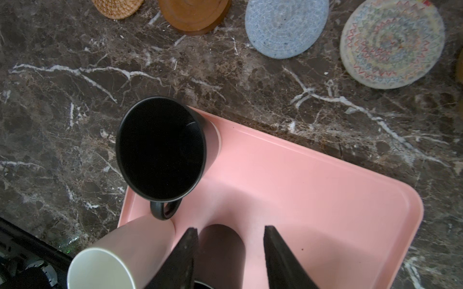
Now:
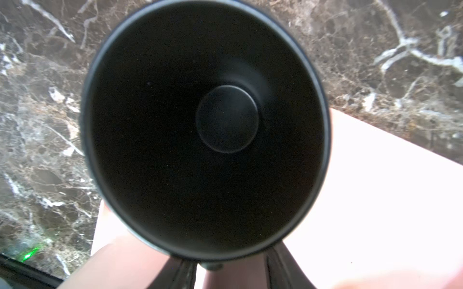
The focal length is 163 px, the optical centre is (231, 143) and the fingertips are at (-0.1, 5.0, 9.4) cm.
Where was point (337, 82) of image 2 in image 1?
[269, 115]
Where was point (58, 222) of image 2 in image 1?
[94, 221]
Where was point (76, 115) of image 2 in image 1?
[113, 145]
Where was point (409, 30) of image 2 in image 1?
[307, 83]
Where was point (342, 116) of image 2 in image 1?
[274, 139]
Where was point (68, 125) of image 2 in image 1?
[108, 151]
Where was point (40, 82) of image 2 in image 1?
[95, 126]
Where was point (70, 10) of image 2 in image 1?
[116, 87]
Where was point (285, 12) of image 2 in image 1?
[233, 79]
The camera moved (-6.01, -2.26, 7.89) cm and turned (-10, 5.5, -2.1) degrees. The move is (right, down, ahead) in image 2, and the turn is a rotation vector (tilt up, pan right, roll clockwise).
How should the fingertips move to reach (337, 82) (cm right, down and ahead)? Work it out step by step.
In image 1: (269, 115)
Lens distortion: small
Without the rotation = (269, 115) rotated by (10, -5.5, 2.1) degrees = (256, 86)
Shift in x = 256 − 337 = -81 px
Pixels from centre = 256 − 231 = 25 px
Depth = (focal length × move right − pixels from centre × move ahead) ÷ shift = (163 × (-6.01) − 25 × 7.89) ÷ (-81) = (-979.63 − 197.25) ÷ (-81) = -1176.88 ÷ (-81) = 14.5 cm
Right of the camera ≈ 9.4 cm
Down from the camera ≈ -5.2 cm
From the fingertips = (right, down, depth) − fingertips = (9.4, -5.2, 14.5) − (-0.1, 5.0, 9.4) = (9.5, -10.2, 5.1) cm
Between the fingers? no
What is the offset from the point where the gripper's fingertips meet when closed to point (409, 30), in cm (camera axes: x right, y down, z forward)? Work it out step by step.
In image 1: (307, 83)
Lens distortion: small
Without the rotation = (307, 83) rotated by (10, -5.5, 2.1) degrees = (297, 54)
Shift in x = 297 − 409 = -112 px
Pixels from centre = 297 − 231 = 66 px
Depth = (focal length × move right − pixels from centre × move ahead) ÷ shift = (163 × (-6.01) − 66 × 7.89) ÷ (-112) = (-979.63 − 520.74) ÷ (-112) = -1500.37 ÷ (-112) = 13.4 cm
Right of the camera ≈ 14.7 cm
Down from the camera ≈ -8.8 cm
From the fingertips = (right, down, depth) − fingertips = (14.7, -8.8, 13.4) − (-0.1, 5.0, 9.4) = (14.8, -13.8, 4.0) cm
Between the fingers? no
